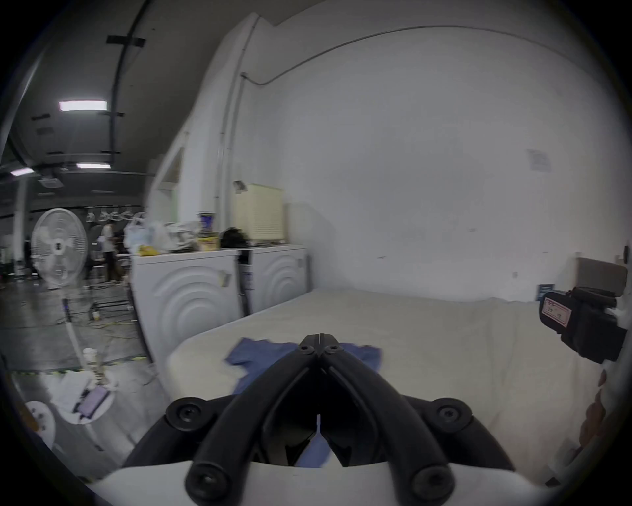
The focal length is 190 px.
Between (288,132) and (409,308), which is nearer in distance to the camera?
(409,308)

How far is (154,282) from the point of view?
592 mm

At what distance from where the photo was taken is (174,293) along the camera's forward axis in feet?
2.215

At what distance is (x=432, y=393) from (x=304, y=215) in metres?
1.570

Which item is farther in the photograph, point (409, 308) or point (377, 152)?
point (377, 152)

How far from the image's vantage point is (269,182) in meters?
1.939

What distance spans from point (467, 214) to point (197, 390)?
155.3 cm

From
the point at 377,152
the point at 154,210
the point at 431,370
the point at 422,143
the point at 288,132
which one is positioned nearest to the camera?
the point at 431,370

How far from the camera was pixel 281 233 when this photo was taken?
1.633 metres

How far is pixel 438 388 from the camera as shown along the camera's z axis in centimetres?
34.3

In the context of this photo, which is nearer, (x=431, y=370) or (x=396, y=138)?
(x=431, y=370)

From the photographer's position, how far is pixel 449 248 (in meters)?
1.023

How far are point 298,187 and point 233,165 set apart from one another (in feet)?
2.896

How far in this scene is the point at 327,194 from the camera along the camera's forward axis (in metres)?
1.530

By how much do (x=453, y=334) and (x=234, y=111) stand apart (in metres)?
2.891

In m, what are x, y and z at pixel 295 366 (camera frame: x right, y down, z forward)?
(-0.010, 0.051, 0.075)

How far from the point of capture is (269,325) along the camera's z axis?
0.791 meters

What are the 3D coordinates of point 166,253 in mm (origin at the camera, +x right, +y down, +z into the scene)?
(-755, -2, 749)

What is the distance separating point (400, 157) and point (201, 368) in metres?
1.604

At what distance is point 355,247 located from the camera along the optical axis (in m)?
1.413

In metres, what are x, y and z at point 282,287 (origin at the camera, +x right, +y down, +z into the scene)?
(-0.240, 0.238, 1.288)

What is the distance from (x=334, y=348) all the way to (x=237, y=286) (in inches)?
39.81

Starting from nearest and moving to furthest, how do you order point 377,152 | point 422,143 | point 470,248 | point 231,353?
point 231,353 < point 470,248 < point 422,143 < point 377,152
